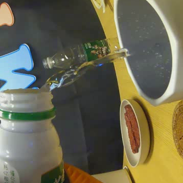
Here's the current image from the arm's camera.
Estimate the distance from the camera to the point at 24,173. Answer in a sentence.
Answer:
From where the picture was taken, the point at 24,173 is about 0.081 m away.
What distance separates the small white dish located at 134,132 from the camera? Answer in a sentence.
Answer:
The depth of the small white dish located at 134,132 is 0.385 m.
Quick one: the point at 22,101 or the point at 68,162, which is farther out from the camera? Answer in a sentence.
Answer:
Of the point at 68,162 and the point at 22,101, the camera is farther from the point at 68,162.
